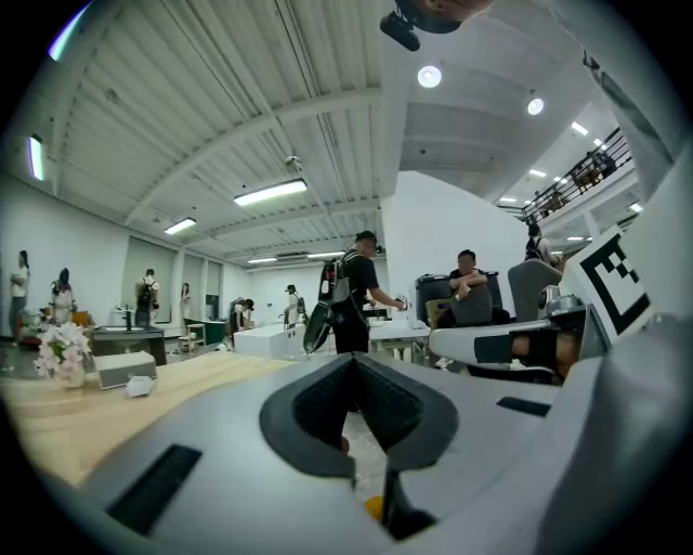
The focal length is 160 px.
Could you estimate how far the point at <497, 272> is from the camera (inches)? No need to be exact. Roughly 82 inches.
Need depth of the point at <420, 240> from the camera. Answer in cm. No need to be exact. Roughly 276 centimeters.
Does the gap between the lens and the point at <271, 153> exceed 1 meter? Yes.
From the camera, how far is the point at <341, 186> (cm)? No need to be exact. Roughly 251 centimeters.
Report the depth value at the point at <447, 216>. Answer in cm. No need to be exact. Roughly 294 centimeters.
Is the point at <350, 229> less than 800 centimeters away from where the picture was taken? Yes.
